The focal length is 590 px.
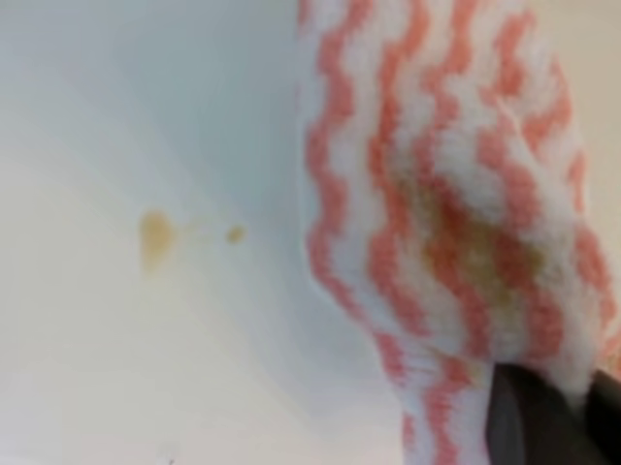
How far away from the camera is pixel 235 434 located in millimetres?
212

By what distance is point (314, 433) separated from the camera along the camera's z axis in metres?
0.210
